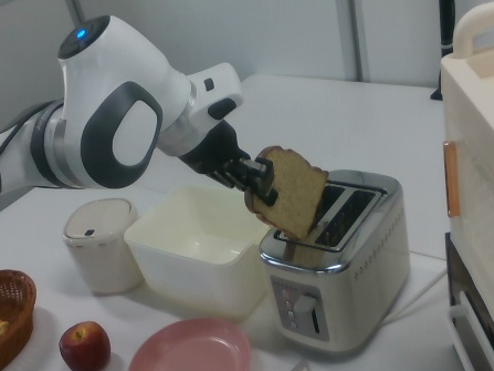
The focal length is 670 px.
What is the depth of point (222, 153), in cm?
82.0
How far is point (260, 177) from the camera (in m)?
0.84
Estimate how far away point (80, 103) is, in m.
0.68
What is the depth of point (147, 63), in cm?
71.6
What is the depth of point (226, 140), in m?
0.82
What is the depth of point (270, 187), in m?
0.91
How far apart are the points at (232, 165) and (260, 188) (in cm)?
5.7
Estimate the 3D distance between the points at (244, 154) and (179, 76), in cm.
13.6
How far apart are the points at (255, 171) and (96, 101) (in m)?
0.24
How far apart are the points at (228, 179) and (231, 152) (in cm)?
7.3
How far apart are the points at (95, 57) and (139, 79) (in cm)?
5.4
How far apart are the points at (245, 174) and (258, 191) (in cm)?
4.3
